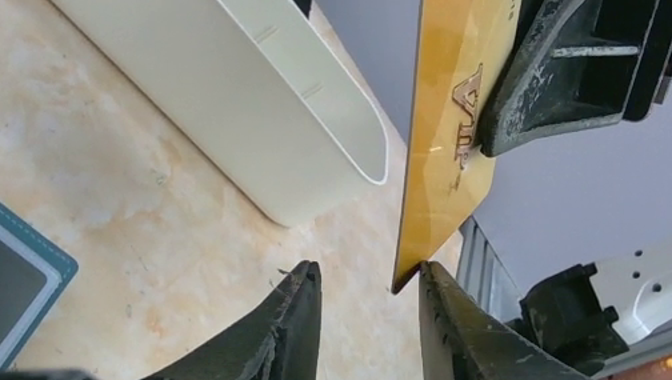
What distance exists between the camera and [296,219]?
40.8 centimetres

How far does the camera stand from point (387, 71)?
79.8 centimetres

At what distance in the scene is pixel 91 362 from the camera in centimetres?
24.6

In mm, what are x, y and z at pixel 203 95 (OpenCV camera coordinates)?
(-79, -56, 349)

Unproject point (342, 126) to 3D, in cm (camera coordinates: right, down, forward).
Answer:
(0.5, -5.0, 45.4)

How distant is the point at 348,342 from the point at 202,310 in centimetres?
14.2

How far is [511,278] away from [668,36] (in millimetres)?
743

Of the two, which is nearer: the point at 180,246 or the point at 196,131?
the point at 180,246

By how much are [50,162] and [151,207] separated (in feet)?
0.191

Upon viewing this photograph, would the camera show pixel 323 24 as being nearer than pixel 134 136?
No

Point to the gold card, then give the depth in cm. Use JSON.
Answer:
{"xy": [459, 79], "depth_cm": 11.9}

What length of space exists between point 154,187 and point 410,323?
0.926ft

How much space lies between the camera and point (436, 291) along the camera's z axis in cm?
11.6

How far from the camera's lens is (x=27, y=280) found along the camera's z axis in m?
0.222

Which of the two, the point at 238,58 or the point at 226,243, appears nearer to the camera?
the point at 238,58

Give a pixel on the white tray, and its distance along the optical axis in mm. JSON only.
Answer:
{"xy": [192, 39], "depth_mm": 328}

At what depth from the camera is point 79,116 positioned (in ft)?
1.006

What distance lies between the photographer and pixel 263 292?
1.200 feet

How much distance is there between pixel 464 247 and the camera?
76.7 centimetres
